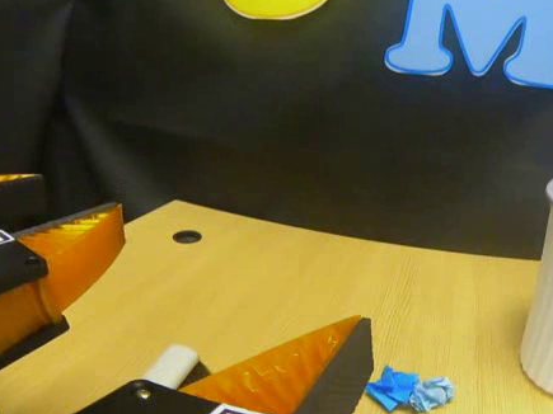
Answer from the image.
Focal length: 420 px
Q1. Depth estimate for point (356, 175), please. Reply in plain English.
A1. Maybe 67.1 cm.

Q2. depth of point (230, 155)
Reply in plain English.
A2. I'd estimate 76.3 cm.

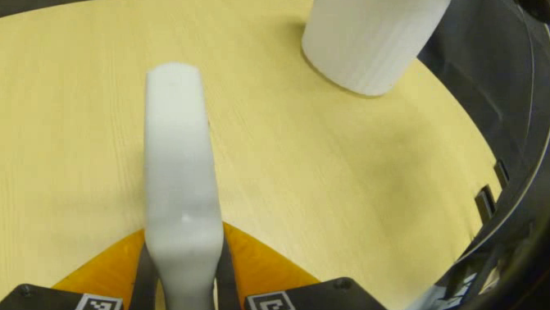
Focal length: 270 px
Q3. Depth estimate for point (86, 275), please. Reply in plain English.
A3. Maybe 7.7 cm.

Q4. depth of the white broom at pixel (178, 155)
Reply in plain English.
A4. I'd estimate 11.4 cm.

